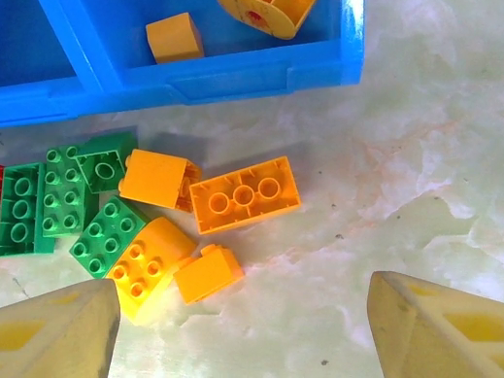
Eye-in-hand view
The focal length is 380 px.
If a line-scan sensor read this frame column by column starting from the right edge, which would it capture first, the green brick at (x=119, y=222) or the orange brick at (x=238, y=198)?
the orange brick
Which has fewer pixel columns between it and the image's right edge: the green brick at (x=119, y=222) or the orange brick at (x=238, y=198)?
the orange brick
